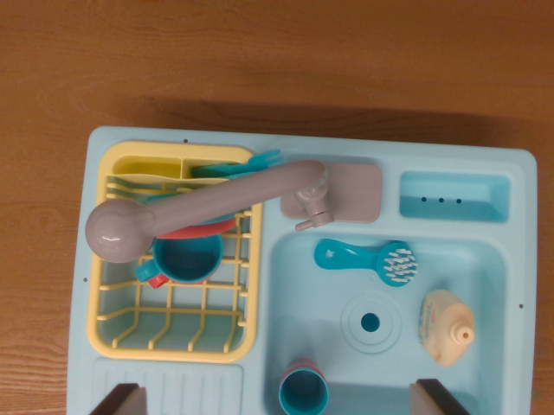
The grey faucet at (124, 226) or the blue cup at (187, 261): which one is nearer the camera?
The grey faucet
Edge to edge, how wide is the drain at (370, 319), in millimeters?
57mm
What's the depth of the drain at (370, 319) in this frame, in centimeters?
51.0cm
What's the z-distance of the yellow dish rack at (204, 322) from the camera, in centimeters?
50.1cm
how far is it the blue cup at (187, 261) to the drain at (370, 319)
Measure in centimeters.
18.3cm
